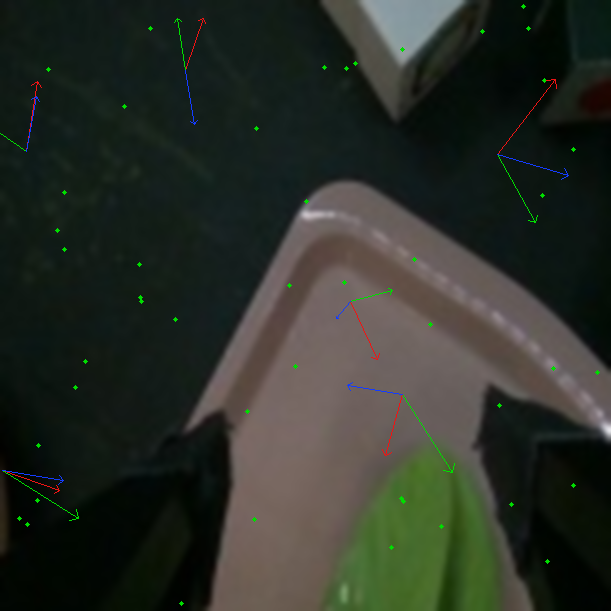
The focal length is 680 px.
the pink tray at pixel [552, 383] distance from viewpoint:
238 mm.
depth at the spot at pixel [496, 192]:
259 mm.
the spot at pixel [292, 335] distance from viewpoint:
261 mm.
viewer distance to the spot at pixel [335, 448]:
254 mm.
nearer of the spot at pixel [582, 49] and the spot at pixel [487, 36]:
The spot at pixel [582, 49].
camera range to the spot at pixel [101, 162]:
282 mm.
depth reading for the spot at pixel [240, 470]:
257 mm.
